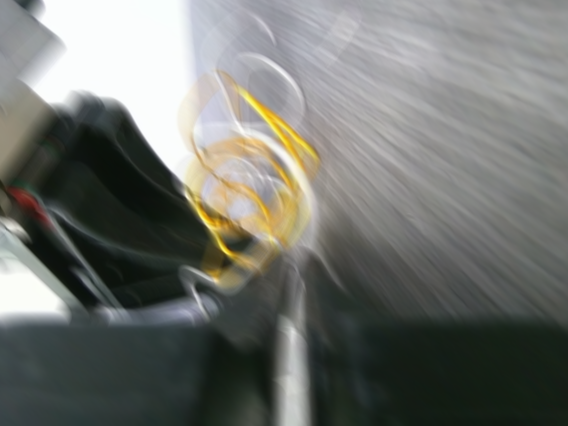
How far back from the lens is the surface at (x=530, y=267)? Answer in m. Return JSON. {"answer_m": 0.062}
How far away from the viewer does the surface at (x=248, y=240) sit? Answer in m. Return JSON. {"answer_m": 0.215}
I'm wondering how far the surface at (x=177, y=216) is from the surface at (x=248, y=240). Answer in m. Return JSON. {"answer_m": 0.040}
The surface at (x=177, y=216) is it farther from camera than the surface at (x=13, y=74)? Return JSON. {"answer": true}
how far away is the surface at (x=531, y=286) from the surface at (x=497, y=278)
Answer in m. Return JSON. {"answer_m": 0.007}
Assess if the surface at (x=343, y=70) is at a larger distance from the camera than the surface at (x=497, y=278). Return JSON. {"answer": true}
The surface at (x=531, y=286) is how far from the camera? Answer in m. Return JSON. {"answer_m": 0.063}
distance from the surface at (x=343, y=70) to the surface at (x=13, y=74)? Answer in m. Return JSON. {"answer_m": 0.099}
